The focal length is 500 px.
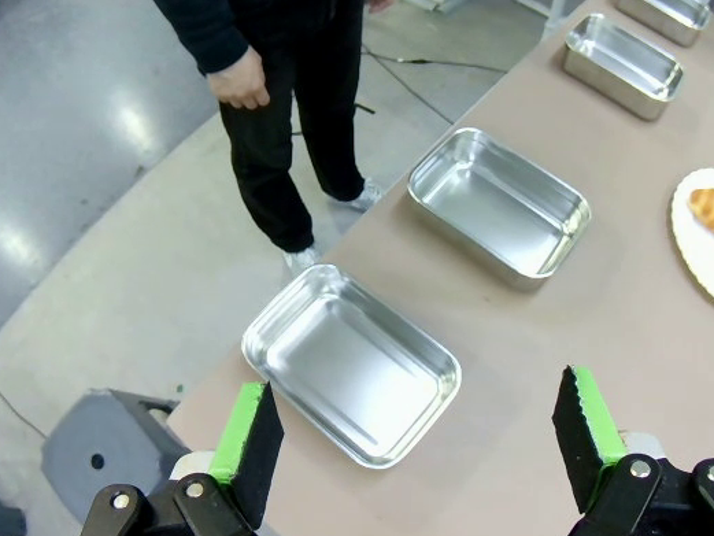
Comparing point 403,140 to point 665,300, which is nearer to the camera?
point 665,300

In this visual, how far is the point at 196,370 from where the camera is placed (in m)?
1.434

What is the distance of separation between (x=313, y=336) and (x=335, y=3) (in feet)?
1.998

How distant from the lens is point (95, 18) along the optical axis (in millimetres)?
2265

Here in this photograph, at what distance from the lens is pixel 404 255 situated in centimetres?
54.8

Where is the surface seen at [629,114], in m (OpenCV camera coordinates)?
(0.398, -0.224, 0.629)

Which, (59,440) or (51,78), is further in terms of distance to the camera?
(51,78)

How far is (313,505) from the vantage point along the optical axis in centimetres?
43.9

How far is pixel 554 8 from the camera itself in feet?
4.414

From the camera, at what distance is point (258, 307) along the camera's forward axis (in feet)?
4.959

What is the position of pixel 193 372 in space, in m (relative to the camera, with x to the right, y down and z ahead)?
(-0.494, 0.315, 1.432)

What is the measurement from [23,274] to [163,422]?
894 mm

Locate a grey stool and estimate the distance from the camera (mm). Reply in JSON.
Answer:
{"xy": [111, 447], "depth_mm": 890}

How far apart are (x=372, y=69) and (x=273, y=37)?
1.247 m

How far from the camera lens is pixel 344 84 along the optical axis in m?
1.105

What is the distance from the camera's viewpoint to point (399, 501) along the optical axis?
0.436 meters

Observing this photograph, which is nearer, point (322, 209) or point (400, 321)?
point (400, 321)

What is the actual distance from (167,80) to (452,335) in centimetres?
195.0
